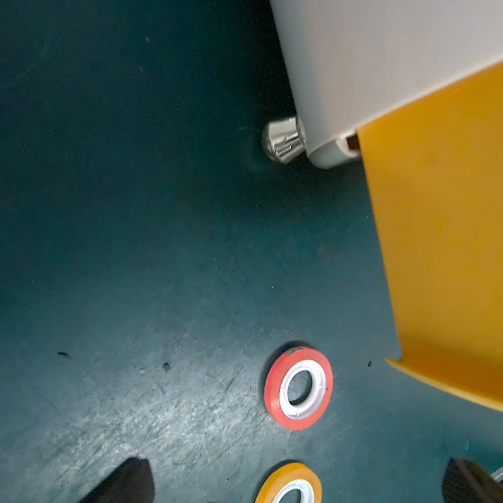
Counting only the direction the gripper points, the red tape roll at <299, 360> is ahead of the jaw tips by 12.3 centimeters.
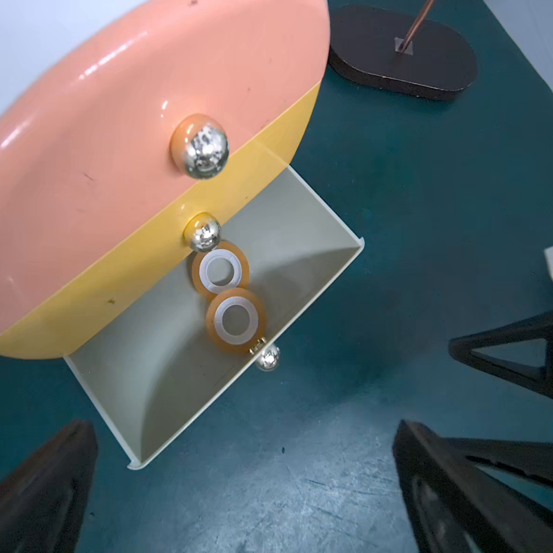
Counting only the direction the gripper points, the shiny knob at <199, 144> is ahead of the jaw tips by 5.7 centimeters.
